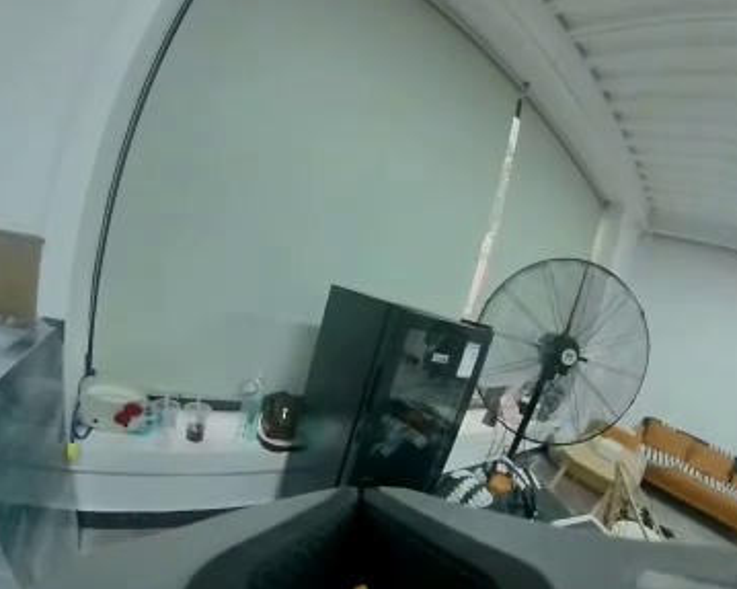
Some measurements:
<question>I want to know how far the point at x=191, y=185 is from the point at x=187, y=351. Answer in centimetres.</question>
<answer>60.2 cm</answer>
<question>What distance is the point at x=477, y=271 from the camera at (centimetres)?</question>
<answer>181.2 cm</answer>
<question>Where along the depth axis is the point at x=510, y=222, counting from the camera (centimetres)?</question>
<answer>191.2 cm</answer>
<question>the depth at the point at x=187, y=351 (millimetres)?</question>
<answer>1043 mm</answer>
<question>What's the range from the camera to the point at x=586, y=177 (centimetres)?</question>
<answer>246.9 cm</answer>
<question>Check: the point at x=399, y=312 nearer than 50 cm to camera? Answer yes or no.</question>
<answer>no</answer>
